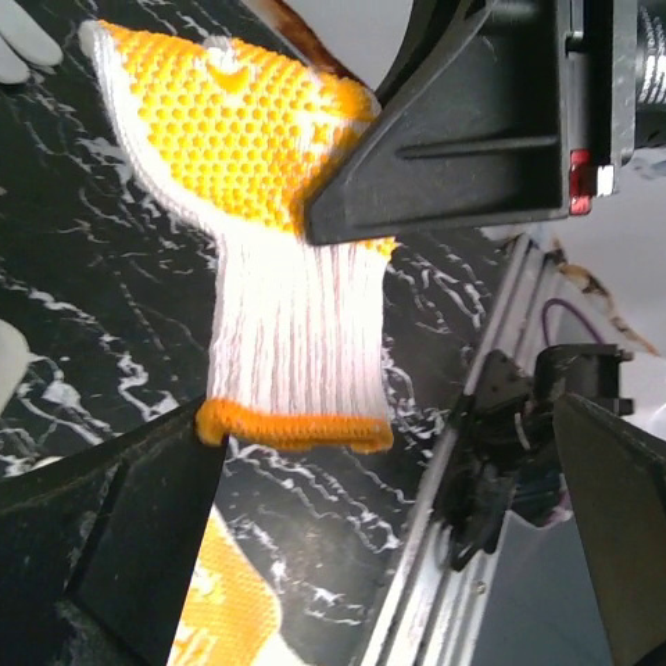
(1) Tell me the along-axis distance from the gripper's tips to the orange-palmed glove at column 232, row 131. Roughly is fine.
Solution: 5 centimetres.
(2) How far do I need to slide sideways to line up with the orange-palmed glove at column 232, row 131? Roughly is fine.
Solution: 4 centimetres left.
